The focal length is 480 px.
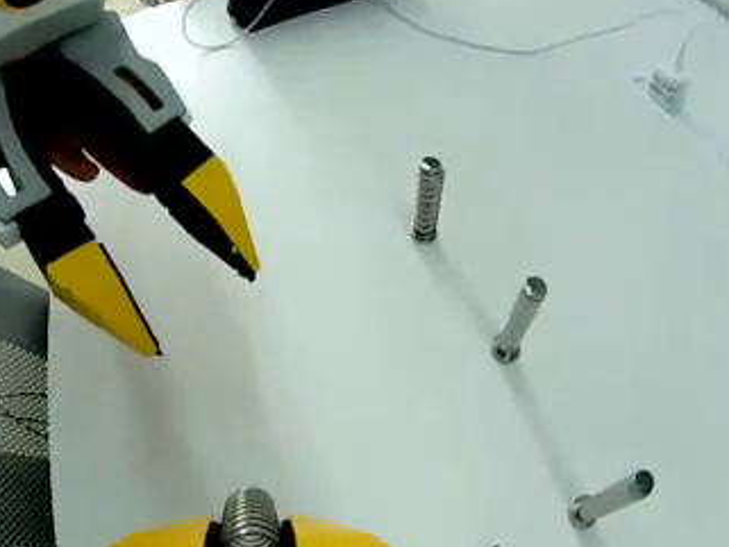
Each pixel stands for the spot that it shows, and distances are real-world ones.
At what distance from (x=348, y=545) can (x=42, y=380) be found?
0.275 meters

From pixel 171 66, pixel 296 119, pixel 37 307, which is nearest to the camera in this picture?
pixel 37 307

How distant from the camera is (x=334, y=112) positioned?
0.385 meters

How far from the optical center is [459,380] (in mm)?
240

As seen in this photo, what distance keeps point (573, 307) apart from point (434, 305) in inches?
3.39

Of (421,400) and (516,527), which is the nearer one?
(516,527)

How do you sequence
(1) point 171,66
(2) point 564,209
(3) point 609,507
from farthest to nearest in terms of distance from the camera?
(1) point 171,66 → (2) point 564,209 → (3) point 609,507

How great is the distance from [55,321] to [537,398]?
11.49 inches

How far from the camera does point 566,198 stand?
32.2cm

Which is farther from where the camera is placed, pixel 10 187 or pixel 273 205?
pixel 273 205

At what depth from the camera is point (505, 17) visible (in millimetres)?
520

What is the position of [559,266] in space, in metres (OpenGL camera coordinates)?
(0.124, 0.005, -0.285)

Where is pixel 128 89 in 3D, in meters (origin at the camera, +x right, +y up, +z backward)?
(-0.087, 0.073, -0.158)

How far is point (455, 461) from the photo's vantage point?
0.701 feet

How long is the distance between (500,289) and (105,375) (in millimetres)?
234

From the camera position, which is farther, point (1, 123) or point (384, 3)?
point (384, 3)

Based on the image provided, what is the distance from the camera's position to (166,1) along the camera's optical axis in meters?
0.791

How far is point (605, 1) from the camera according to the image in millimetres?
598

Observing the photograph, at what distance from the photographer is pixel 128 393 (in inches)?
9.10

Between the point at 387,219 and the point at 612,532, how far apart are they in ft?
0.746

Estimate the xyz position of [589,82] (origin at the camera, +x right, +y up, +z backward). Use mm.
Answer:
(240, 192, -427)

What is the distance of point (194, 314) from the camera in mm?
264

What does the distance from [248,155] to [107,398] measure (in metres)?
0.210
